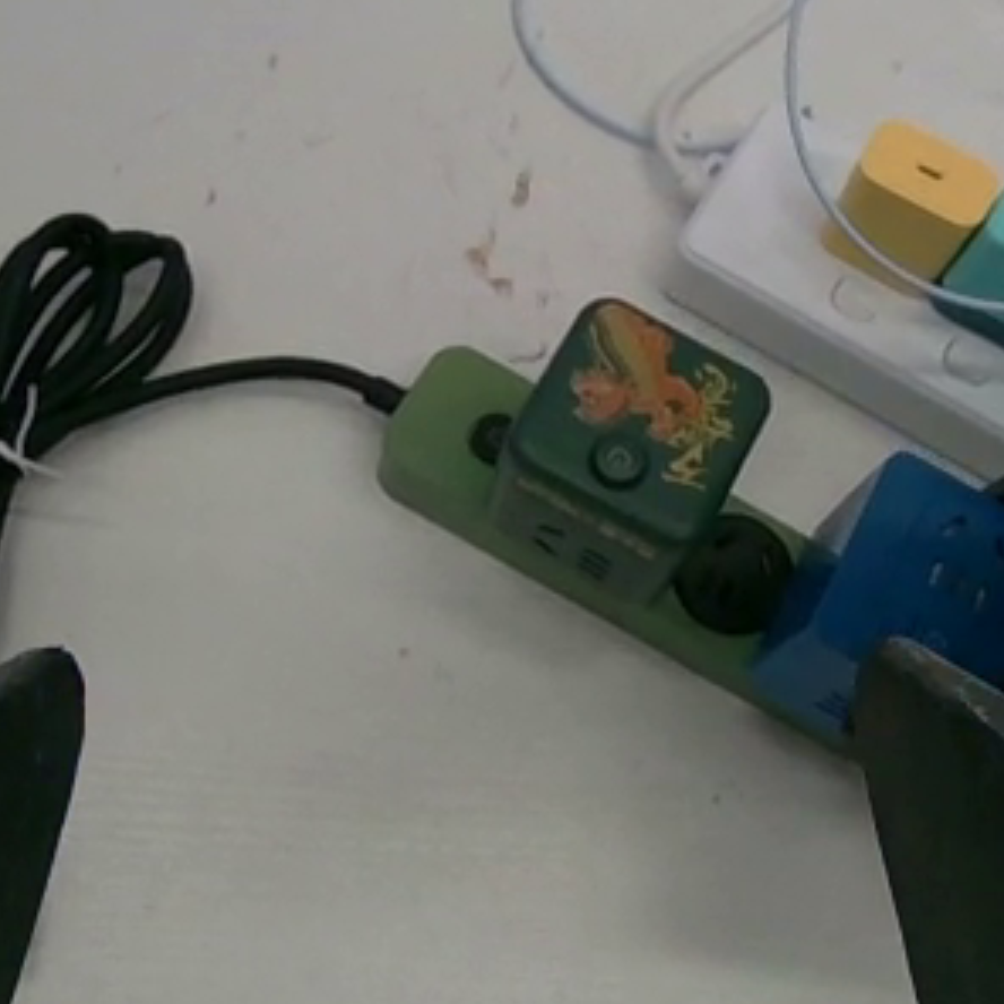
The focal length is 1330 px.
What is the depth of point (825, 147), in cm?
46.7
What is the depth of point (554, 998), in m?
0.36
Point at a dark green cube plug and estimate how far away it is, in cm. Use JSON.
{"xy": [625, 449], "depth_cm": 33.0}
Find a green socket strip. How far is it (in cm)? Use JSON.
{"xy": [429, 466], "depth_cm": 39.2}
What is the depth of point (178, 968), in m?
0.35
